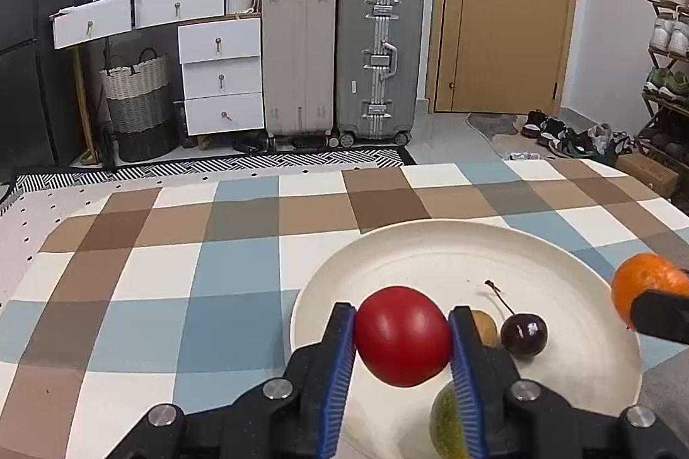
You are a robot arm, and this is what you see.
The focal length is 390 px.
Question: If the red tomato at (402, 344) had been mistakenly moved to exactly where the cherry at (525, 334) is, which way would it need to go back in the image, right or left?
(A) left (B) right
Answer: A

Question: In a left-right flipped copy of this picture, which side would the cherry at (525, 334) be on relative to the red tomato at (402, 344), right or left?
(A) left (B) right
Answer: A

